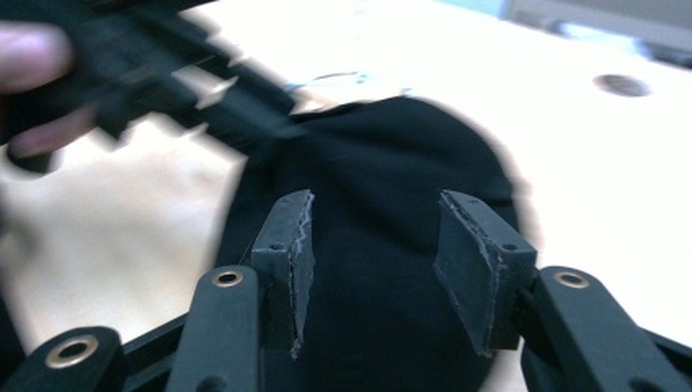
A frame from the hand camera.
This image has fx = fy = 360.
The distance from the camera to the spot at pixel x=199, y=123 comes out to 15 centimeters.
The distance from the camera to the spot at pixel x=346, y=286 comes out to 19 centimeters.
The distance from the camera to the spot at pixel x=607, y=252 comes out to 22 centimeters.
